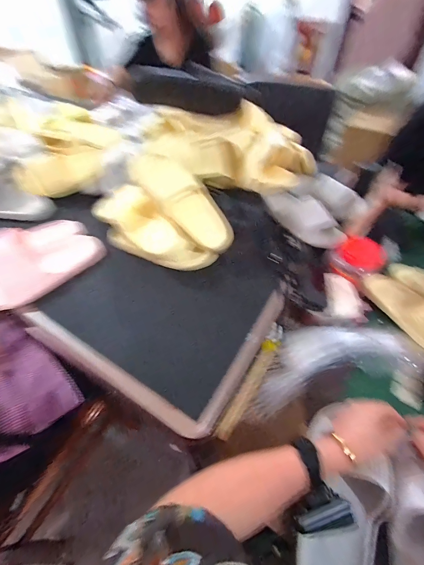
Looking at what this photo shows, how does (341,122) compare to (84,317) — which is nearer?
(84,317)

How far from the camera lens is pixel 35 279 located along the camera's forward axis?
524mm

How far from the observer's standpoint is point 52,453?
80.2 cm

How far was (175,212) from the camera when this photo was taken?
1.848ft

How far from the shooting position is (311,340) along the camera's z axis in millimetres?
559

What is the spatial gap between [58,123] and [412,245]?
1.18 metres

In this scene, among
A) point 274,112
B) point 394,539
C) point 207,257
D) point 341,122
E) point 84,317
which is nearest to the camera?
point 394,539

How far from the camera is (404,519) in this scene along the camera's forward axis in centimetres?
35.0

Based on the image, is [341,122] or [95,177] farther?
[341,122]

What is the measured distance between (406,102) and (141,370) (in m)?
2.43

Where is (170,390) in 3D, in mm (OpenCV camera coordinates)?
(-83, 217, 525)

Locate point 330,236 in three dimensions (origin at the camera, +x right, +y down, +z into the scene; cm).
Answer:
(28.2, -11.0, 61.9)

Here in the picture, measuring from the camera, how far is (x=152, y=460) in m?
1.02

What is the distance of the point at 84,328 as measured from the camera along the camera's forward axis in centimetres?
51.6

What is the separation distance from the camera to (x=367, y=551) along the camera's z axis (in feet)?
1.13

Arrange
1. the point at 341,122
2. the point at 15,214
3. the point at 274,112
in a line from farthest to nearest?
the point at 341,122 → the point at 274,112 → the point at 15,214

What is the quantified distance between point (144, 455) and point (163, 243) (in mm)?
895

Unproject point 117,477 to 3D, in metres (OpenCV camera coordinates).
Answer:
(-0.349, 0.720, 0.961)

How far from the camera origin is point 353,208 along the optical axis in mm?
668

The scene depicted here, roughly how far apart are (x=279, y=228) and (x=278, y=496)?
1.678 ft

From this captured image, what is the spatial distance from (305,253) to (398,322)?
25.3 cm

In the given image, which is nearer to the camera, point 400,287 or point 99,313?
point 99,313

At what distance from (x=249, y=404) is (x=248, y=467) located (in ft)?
0.49
